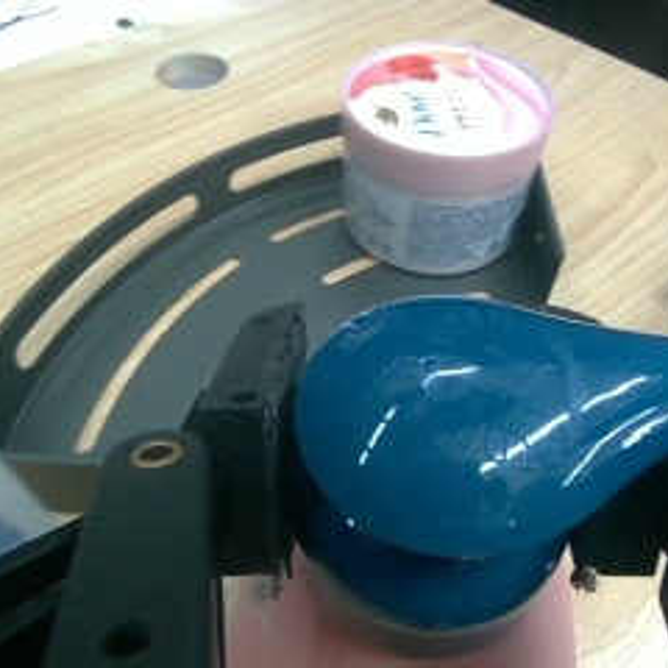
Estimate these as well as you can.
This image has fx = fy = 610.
(1) Suppose a robot must pull the teal teardrop cap near column 496, row 418, not push it, so it ends up further off-centre in the image. Which side of the teal teardrop cap near column 496, row 418 should the gripper hold, right or left?
Options: left | right
Solution: right
(2) Swinging the camera to the right, is the teal teardrop cap near column 496, row 418 lost from view earlier or later than the middle of the current shot?
Options: later | earlier
Solution: later
